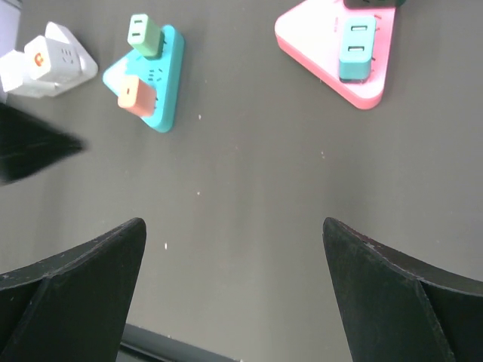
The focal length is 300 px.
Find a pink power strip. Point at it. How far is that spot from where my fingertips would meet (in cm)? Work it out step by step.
Where the fingertips would meet: pixel (233, 223), depth ≈ 14.9 cm
Pink power strip: pixel (309, 30), depth ≈ 30.0 cm
Forward = object depth - fingertip depth = 30.0 - 14.9 = 15.1 cm
Right of the fingertips ≈ 7.4 cm
Down from the fingertips ≈ -17.7 cm
Distance = sqrt(forward^2 + right^2 + down^2) = sqrt(15.1^2 + 7.4^2 + (-17.7)^2) = 24.4 cm
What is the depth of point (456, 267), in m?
0.25
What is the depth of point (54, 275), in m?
0.08
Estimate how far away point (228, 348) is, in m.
0.35
